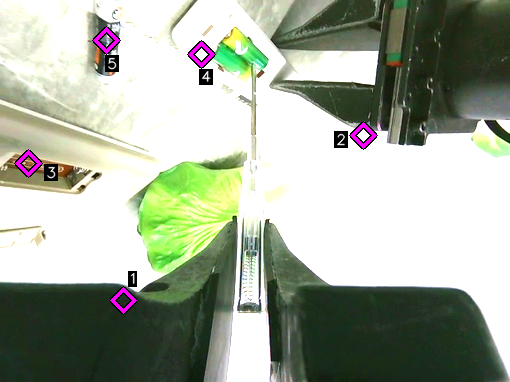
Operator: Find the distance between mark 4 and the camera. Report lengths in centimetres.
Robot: ~15.7 cm
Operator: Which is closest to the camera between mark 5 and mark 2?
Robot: Mark 5
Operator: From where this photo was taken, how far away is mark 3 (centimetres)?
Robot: ~16.8 cm
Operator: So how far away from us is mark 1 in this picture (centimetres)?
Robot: ~3.5 cm
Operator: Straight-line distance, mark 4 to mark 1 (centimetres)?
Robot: ~14.7 cm
